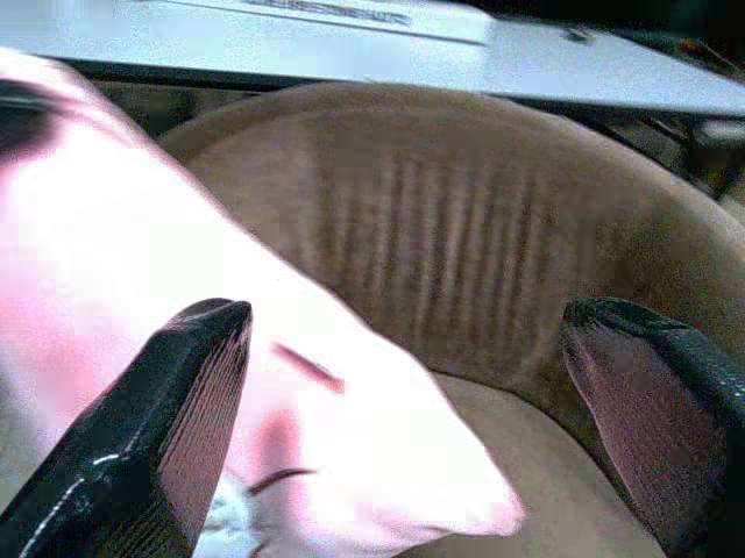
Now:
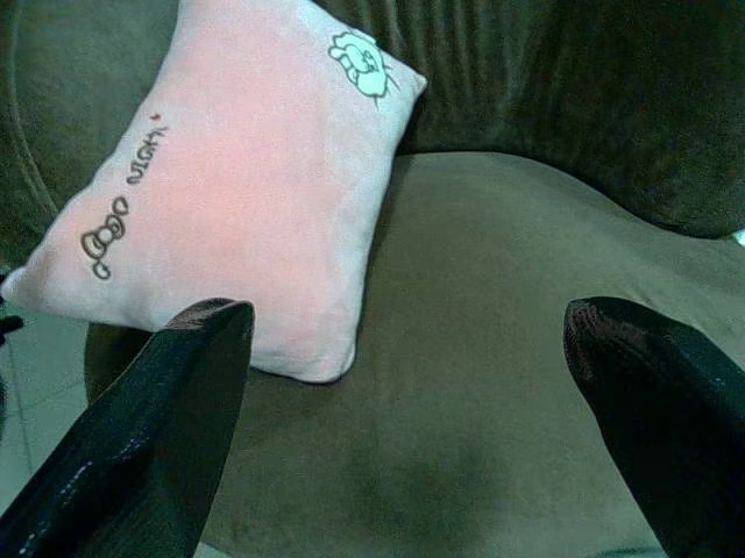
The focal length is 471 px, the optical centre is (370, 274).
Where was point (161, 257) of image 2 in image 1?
hidden
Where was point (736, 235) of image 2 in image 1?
out of view
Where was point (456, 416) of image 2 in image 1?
out of view
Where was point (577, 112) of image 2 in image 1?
hidden
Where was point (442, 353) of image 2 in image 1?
out of view
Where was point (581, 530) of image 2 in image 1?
out of view
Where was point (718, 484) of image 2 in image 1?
on the gripper
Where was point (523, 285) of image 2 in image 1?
out of view
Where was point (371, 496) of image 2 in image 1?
out of view
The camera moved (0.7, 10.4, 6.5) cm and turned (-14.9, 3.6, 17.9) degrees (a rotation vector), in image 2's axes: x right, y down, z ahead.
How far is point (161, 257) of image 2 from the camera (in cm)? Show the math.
Match in image 1: hidden, so can't triangulate
Depth ~ 34.8 cm
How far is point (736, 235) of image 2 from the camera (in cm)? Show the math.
Match in image 1: out of view, so can't triangulate
Depth ~ 55.5 cm
